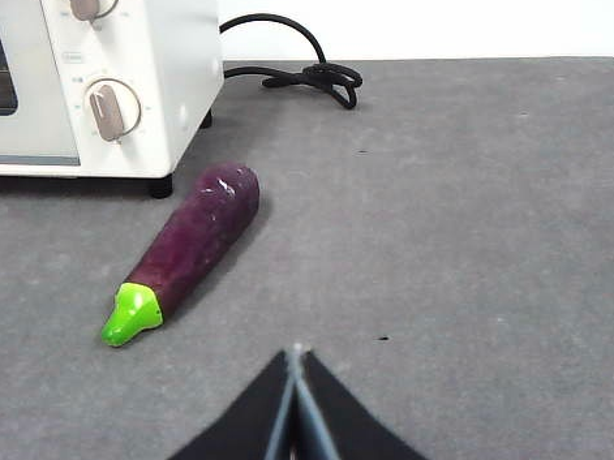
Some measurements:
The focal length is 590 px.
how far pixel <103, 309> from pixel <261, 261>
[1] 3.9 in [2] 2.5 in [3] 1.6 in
[1]
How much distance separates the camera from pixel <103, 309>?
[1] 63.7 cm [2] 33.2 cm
[2]
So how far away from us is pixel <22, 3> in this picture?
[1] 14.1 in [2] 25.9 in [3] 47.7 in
[1]
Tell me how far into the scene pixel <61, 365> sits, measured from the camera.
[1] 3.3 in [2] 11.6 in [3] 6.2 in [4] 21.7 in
[2]
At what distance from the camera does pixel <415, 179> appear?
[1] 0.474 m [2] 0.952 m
[1]
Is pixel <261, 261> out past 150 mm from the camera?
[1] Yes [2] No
[1]
